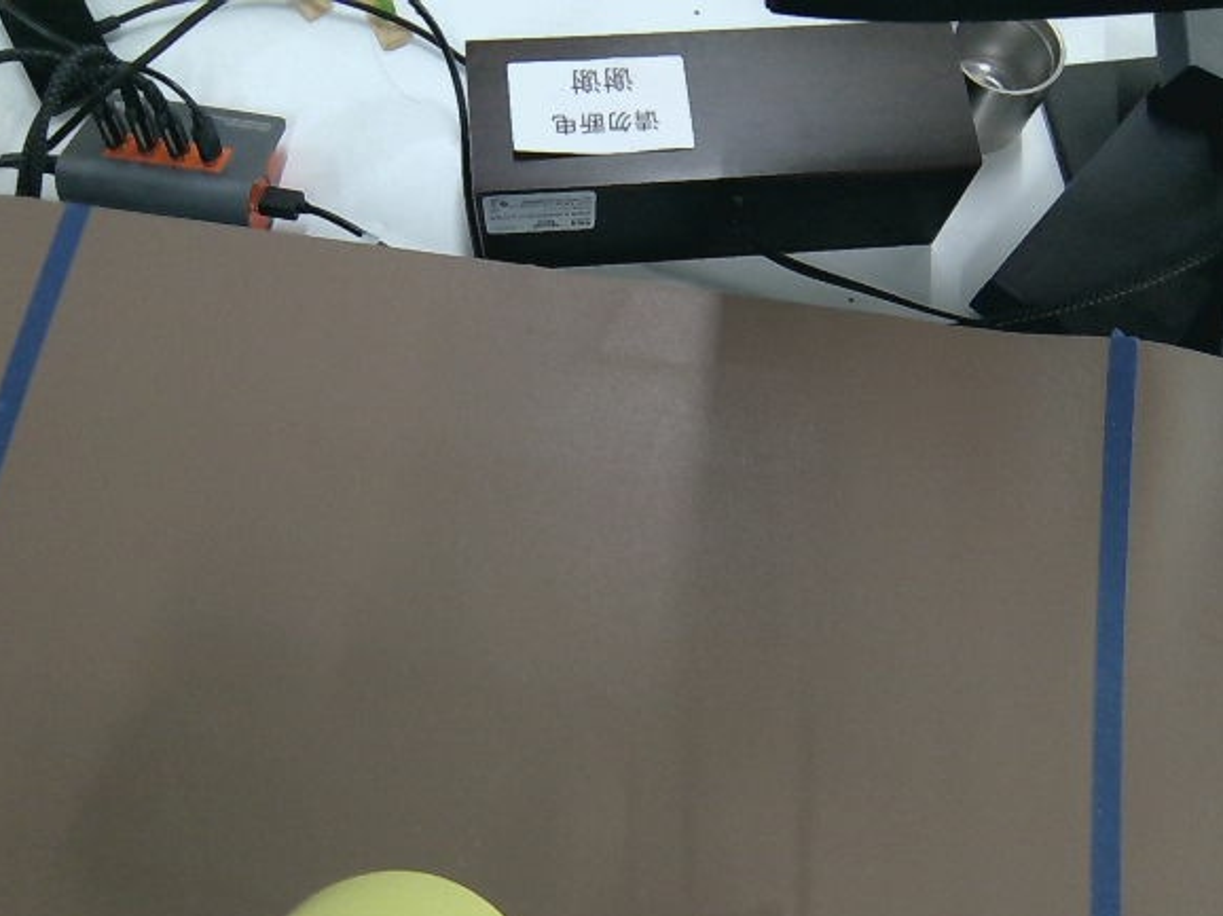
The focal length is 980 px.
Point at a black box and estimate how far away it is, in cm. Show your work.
Pixel: (832, 132)
Edges: (473, 154), (974, 134)
Span in the image = √((974 − 473)² + (154 − 134)²) = 501 px
Real span ≈ 22.4 cm
Distance = focal length × real span ÷ span in the image = 980 × 22.4 ÷ 501 = 43.8 cm
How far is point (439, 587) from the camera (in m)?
0.339
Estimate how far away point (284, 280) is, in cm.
36.8
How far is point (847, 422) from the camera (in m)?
0.362
